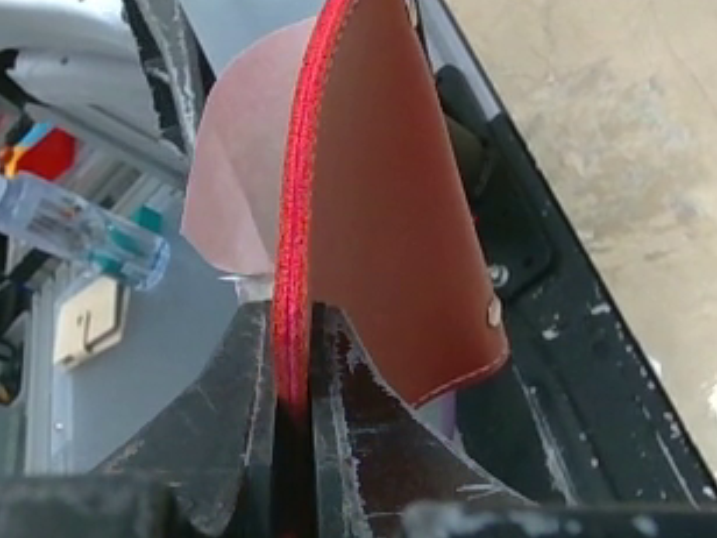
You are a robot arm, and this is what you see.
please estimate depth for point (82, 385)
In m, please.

0.87

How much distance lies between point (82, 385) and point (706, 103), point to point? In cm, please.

62

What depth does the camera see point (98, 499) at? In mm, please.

34

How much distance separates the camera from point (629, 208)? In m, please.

0.50

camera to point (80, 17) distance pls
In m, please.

0.45

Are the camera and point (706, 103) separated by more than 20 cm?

Yes.

